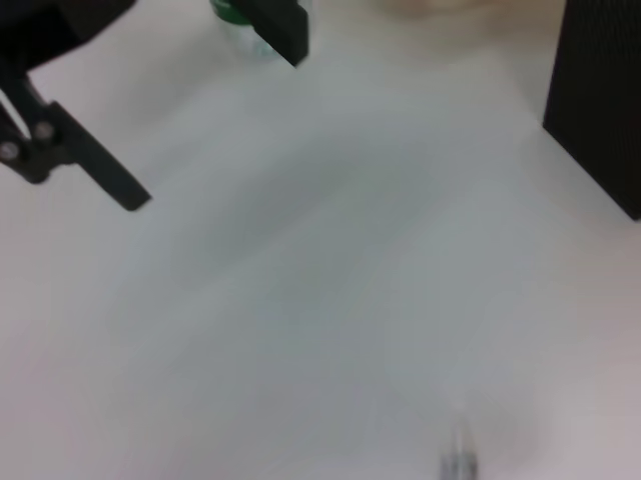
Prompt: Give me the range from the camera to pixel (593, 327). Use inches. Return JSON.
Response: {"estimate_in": 10.3}

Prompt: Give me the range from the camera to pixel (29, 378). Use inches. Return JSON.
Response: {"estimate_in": 12.0}

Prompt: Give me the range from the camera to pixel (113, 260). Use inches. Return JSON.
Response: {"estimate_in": 13.0}

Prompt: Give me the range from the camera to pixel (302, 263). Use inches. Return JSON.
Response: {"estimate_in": 12.0}

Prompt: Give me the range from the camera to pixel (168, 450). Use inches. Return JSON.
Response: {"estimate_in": 10.8}

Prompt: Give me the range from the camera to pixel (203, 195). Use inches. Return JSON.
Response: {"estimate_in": 13.3}

